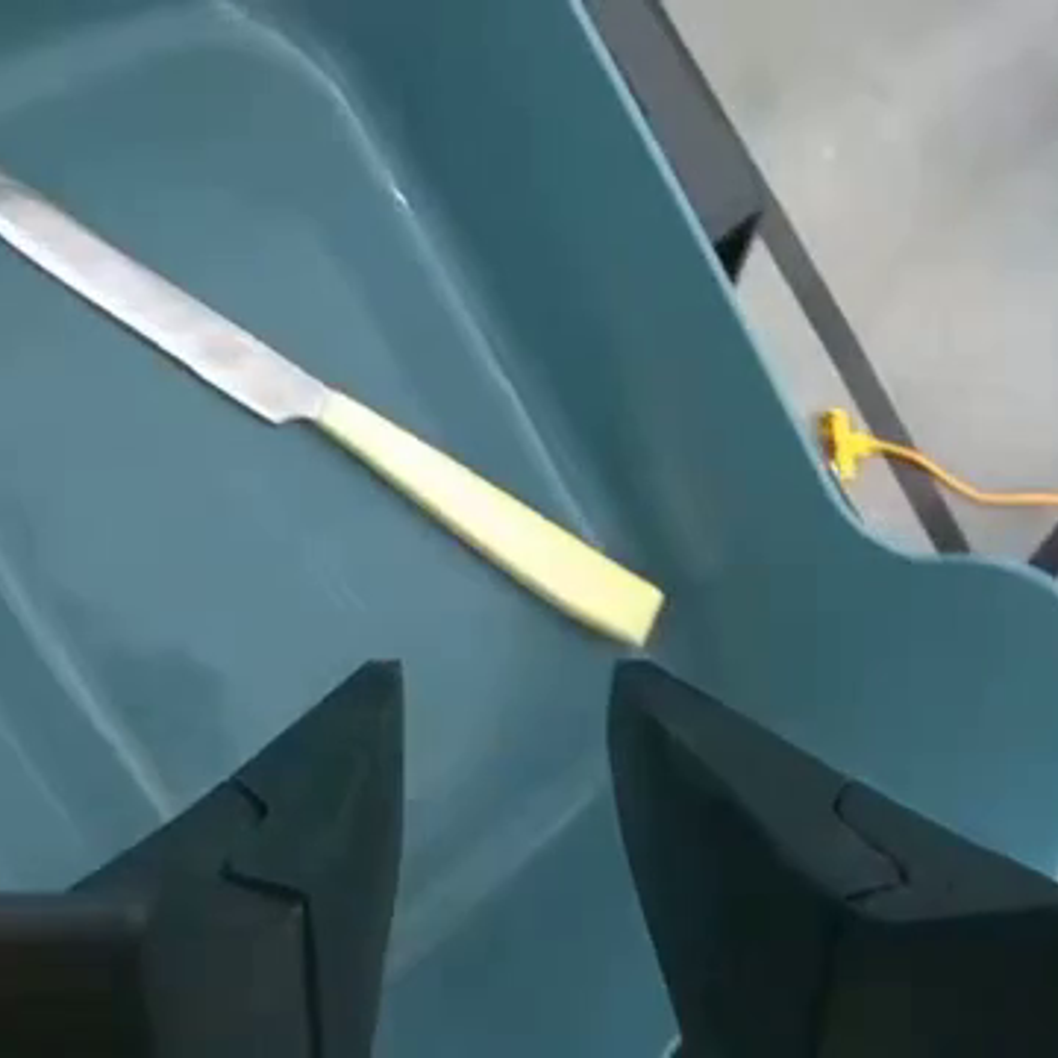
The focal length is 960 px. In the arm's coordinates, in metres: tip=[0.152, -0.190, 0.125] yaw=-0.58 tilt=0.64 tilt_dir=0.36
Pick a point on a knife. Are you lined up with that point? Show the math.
Knife: at (295, 392)
Where the gripper would land if it went straight down: (244, 683)
Error right in the image ≈ 0.010 m
Error up in the image ≈ 0.075 m
Image right, in the arm's axes = (cos(yaw), sin(yaw)) = (cos(-0.58), sin(-0.58)) = (0.836, -0.548)
Image up, in the arm's axes = (-sin(yaw), cos(yaw)) = (0.548, 0.836)
Move = error right × image right + error up × image up = 0.010 × (0.836, -0.548) + 0.075 × (0.548, 0.836) = (0.049, 0.057) m
Target = tip + move = (0.152, -0.190) + (0.049, 0.057) = (0.201, -0.133) m
Length of the move = √(0.049² + 0.057²) = 0.075 m
Lined up (within 0.02 m)? 0.075 ≥ 0.02, so no
